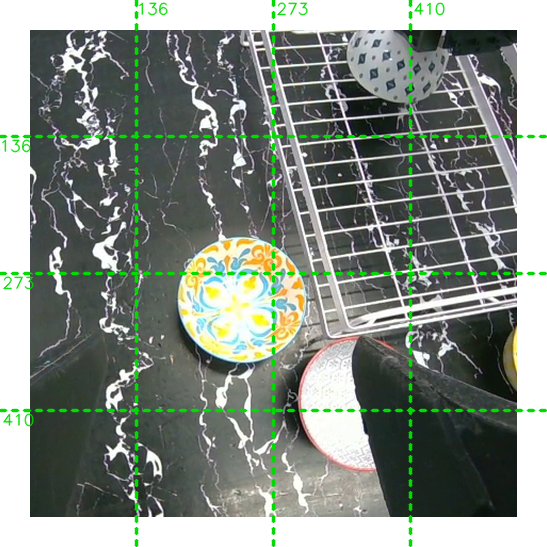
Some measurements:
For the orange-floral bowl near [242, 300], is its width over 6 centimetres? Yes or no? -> Yes.
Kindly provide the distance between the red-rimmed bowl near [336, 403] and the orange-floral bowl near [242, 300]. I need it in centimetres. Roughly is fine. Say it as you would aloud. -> Fourteen centimetres.
